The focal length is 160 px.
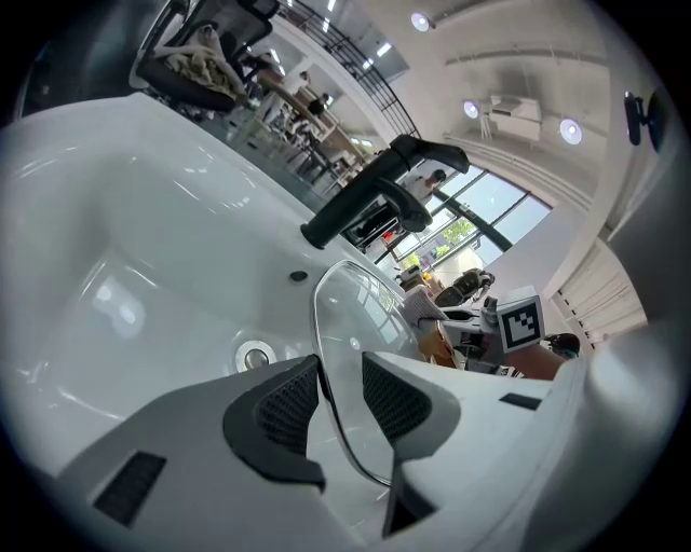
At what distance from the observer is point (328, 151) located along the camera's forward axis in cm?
250.7

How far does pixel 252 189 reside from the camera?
173mm

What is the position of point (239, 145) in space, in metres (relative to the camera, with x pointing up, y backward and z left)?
(1.401, -1.359, 1.152)

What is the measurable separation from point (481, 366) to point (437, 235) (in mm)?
4661

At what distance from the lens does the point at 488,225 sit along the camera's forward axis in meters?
3.098

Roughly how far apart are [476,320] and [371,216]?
1.985 metres

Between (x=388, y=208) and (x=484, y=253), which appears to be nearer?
(x=388, y=208)

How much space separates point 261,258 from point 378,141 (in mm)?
6048

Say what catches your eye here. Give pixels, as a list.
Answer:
- drain [256,355]
- metal-edged lid [355,322]

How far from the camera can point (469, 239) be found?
3372mm

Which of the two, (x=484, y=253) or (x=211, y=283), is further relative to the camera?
(x=484, y=253)

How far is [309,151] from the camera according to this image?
2462 millimetres

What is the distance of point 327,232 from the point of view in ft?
0.673

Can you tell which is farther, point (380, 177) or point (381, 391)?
point (380, 177)

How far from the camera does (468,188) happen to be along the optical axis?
12.483 ft

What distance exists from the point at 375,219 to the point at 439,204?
3612 mm

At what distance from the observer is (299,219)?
0.725ft

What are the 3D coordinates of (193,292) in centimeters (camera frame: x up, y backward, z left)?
(-1.4, -7.7, 8.9)
